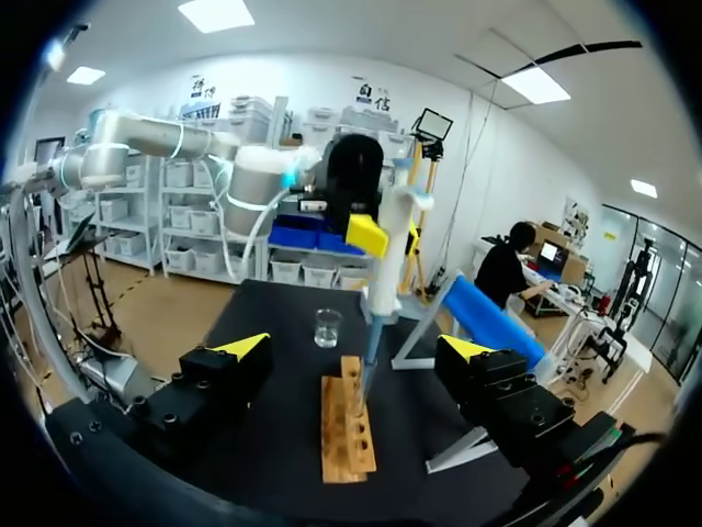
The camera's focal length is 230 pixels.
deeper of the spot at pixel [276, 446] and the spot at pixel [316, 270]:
the spot at pixel [316, 270]
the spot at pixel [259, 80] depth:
6 ft
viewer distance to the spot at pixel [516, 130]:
7 ft
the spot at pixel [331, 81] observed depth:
6 ft
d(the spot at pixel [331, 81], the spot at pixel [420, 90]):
3 ft
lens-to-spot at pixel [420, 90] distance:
7 ft
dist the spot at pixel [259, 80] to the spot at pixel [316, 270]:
7 ft
